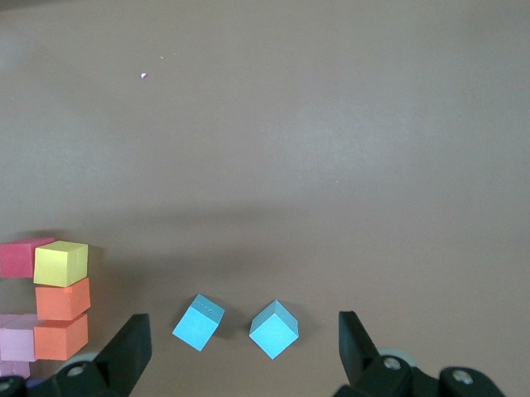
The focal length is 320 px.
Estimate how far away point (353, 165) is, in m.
0.563
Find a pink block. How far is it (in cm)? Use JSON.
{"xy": [17, 254], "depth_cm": 55.0}
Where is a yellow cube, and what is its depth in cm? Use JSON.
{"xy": [61, 260], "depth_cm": 54.5}
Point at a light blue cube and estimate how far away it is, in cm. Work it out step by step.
Pixel: (197, 326)
Opposite edges: (186, 342), (212, 303)
Apparent size = sqrt((212 - 186)**2 + (342 - 303)**2) = 47 px
Actual size ~ 7.8 cm
Depth = focal length * actual size / apparent size = 320 * 7.8 / 47 = 53.1 cm
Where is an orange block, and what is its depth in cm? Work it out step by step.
Pixel: (60, 339)
Opposite edges: (60, 321), (60, 360)
Apparent size = 360 - 321 = 39 px
Actual size ~ 6.6 cm
Depth = focal length * actual size / apparent size = 320 * 6.6 / 39 = 54.2 cm
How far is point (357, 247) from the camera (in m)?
0.575
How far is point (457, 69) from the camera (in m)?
0.539
